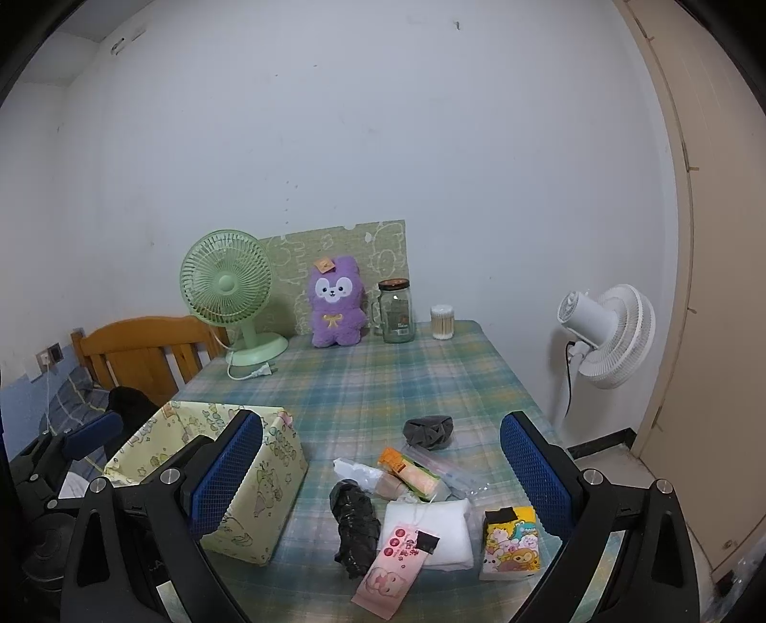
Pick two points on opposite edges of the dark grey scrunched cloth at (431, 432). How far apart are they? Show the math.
Actual size ~ 5.8 cm
Opposite edges: (404, 436), (453, 429)
Apparent size = sqrt((453 - 404)**2 + (436 - 429)**2) = 49 px
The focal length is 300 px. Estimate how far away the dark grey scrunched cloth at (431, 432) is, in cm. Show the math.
Depth = focal length * actual size / apparent size = 300 * 5.8 / 49 = 35.5 cm
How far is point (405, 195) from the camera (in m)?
0.683
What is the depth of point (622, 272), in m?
0.721
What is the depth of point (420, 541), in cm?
20.6
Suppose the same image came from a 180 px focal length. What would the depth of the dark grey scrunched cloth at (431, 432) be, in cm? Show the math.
Depth = focal length * actual size / apparent size = 180 * 5.8 / 49 = 21.3 cm
